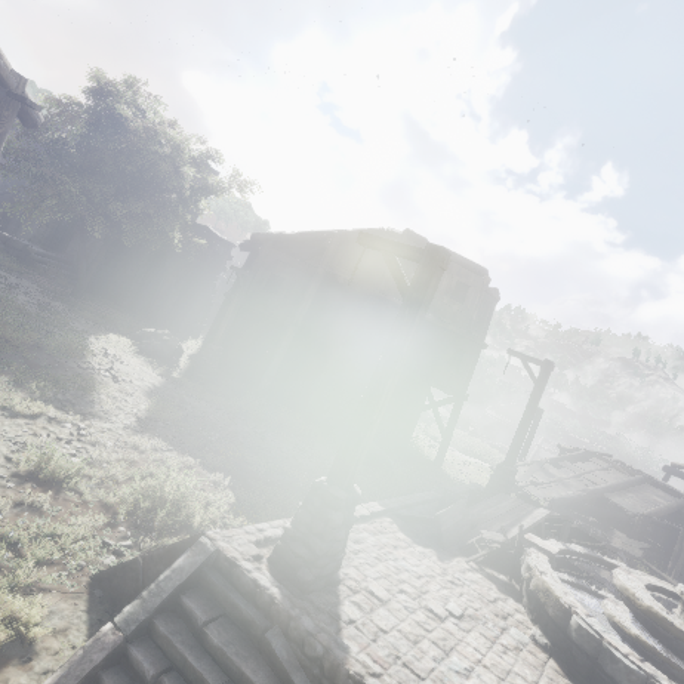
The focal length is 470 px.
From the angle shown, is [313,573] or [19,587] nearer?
[313,573]

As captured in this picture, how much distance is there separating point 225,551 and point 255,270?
18125 millimetres

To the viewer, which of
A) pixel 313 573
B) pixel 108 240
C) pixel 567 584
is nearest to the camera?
pixel 313 573

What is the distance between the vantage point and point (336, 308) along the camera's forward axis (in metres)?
24.4

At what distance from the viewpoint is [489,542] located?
10.2 m

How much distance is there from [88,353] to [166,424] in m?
3.88

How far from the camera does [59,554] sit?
765cm

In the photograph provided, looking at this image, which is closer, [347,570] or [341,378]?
[347,570]

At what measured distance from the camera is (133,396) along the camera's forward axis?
1563cm

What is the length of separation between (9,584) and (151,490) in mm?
3205

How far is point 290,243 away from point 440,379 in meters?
10.5

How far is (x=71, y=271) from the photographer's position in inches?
1205

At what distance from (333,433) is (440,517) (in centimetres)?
1247

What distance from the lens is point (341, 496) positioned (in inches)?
253

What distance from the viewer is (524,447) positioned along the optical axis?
2963cm

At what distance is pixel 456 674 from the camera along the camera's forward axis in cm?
599

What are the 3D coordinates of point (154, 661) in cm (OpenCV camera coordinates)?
(-196, 336, 564)

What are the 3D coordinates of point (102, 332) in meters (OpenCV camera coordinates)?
(-9.84, -0.52, 20.74)

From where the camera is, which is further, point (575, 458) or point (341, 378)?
point (575, 458)

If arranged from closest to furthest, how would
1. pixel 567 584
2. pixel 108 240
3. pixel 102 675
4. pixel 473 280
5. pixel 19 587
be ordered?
pixel 102 675 < pixel 19 587 < pixel 567 584 < pixel 473 280 < pixel 108 240

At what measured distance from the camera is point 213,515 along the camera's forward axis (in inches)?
410

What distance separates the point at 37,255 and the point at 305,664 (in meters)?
30.3

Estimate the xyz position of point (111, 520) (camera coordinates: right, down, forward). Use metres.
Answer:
(-3.97, 3.06, 9.04)
